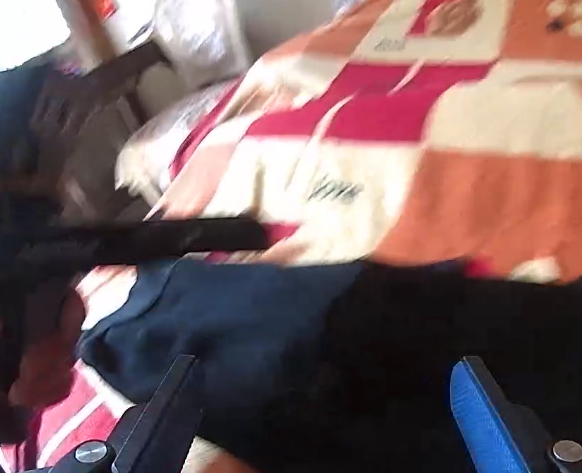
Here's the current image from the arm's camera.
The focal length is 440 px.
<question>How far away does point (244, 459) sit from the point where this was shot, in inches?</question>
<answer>8.3 inches</answer>
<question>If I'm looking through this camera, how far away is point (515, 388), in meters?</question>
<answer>0.167 meters</answer>
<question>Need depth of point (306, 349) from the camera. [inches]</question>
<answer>9.1 inches</answer>
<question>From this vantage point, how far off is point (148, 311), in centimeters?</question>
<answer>35.1 centimeters</answer>
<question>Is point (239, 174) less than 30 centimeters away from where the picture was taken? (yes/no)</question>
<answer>no</answer>
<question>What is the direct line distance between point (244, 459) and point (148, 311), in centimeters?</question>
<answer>17.9 centimeters</answer>
